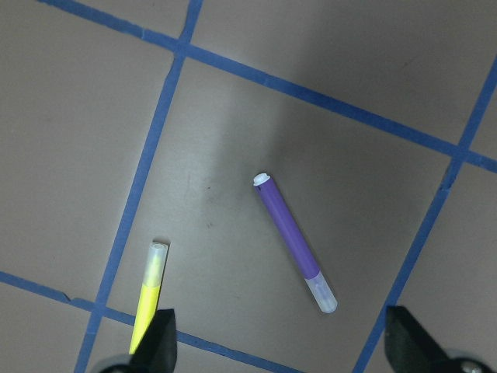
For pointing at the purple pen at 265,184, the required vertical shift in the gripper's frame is up.
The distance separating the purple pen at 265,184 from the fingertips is 142 mm.
